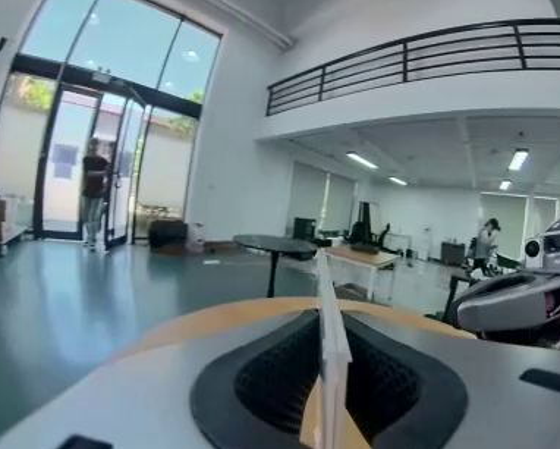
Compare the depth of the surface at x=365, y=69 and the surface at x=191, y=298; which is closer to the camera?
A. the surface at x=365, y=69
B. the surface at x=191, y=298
B.
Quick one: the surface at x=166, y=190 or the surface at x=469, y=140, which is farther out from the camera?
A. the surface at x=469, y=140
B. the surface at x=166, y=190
B.
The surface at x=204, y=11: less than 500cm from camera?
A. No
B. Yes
B.
